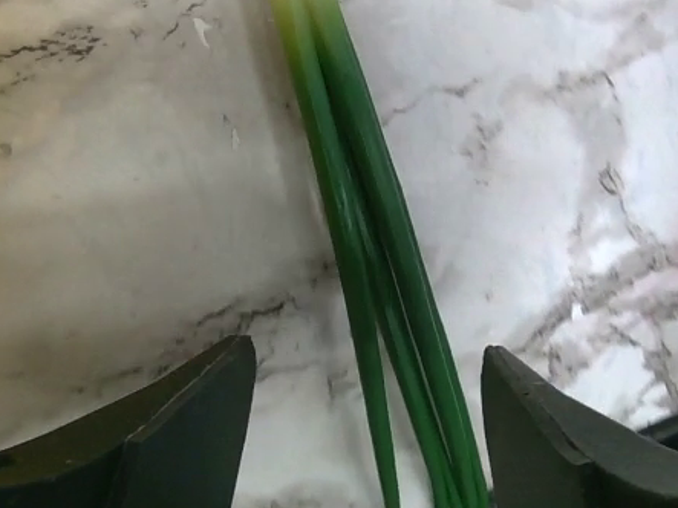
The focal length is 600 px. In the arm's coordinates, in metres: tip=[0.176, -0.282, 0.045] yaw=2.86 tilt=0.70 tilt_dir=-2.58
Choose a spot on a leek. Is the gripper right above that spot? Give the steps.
Leek: at (389, 297)
Where the gripper would land: (310, 313)
Offset right in the picture ≈ 0.020 m
Offset up in the picture ≈ 0.005 m
Picture right, in the arm's axes = (cos(yaw), sin(yaw)) = (cos(2.86), sin(2.86)) = (-0.961, 0.278)
Picture up, in the arm's axes = (-sin(yaw), cos(yaw)) = (-0.278, -0.961)
Move = offset right * picture right + offset up * picture up = 0.020 * (-0.961, 0.278) + 0.005 * (-0.278, -0.961) = (-0.021, 0.001) m
Target = tip + move = (0.176, -0.282) + (-0.021, 0.001) = (0.155, -0.281) m
Length of the move = sqrt((-0.021)^2 + 0.001^2) = 0.021 m
Lined up (within 0.02 m)? 0.021 >= 0.02, so no
